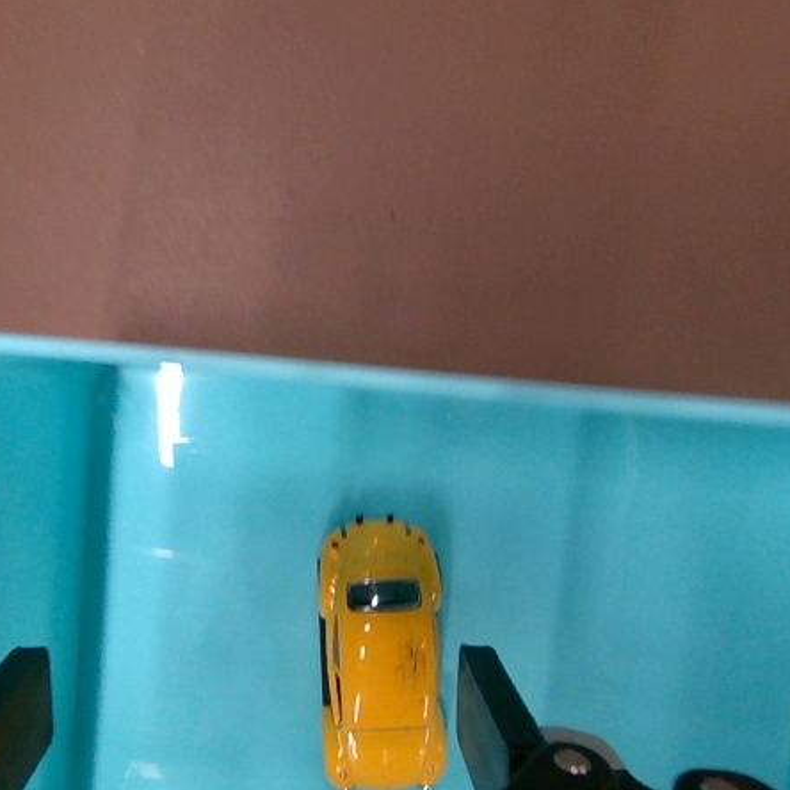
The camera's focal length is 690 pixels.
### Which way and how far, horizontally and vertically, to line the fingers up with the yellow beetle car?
You'd go 1.5 inches to the right and 1.4 inches down.

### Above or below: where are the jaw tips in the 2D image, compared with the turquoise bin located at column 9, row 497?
In the 2D image, the jaw tips are below the turquoise bin located at column 9, row 497.

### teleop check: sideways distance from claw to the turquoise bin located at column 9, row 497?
3.1 inches to the left to line up with the turquoise bin.

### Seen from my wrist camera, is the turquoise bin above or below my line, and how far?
About 1.1 inches up.

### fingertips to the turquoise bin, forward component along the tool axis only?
I'd say 2.0 inches.

